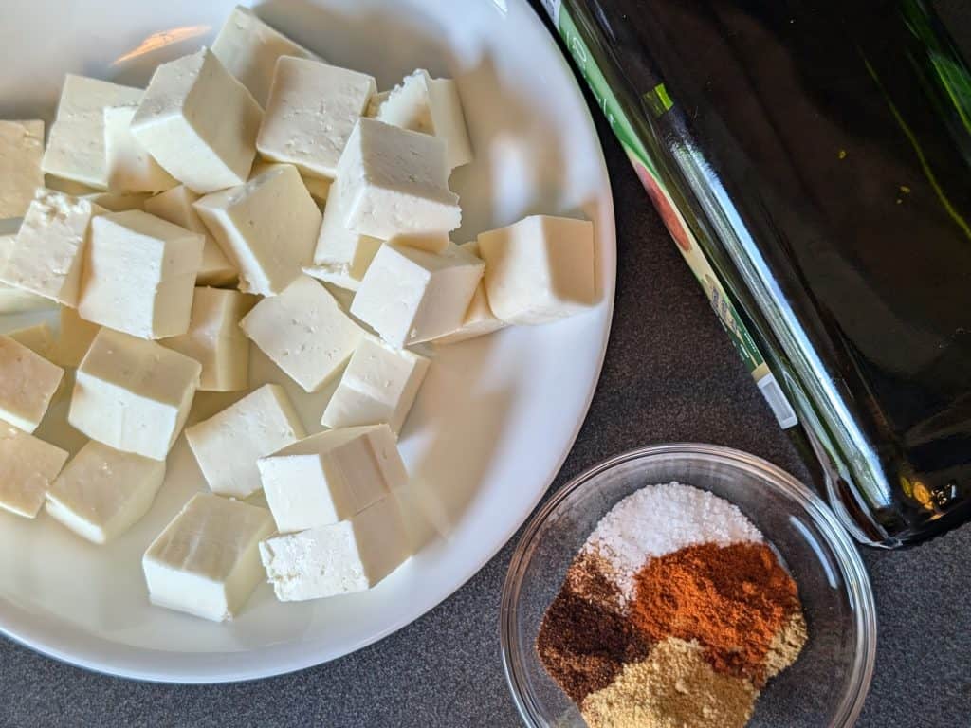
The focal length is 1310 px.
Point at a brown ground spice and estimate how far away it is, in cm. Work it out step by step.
Location: (722, 605)
Opposite edges: (636, 577), (803, 632)
Span in pixels = √((803 − 636)² + (632 − 577)²) = 176 px
Physical span ≈ 3.7 cm
Depth = focal length × physical span / span in pixels = 1310 × 3.7 / 176 = 27.5 cm
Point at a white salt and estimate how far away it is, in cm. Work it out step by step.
Location: (663, 527)
Opposite edges: (581, 551), (741, 512)
Span in pixels = √((741 − 581)² + (551 − 512)²) = 165 px
Physical span ≈ 3.5 cm
Depth = focal length × physical span / span in pixels = 1310 × 3.5 / 165 = 27.8 cm
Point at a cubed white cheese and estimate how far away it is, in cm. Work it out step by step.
Location: (337, 555)
Opposite edges: (269, 577), (405, 531)
Span in pixels = √((405 − 269)² + (577 − 531)²) = 144 px
Physical span ≈ 2.9 cm
Depth = focal length × physical span / span in pixels = 1310 × 2.9 / 144 = 26.4 cm
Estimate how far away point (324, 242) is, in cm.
26.6
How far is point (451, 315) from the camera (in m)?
0.26
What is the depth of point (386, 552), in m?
0.26
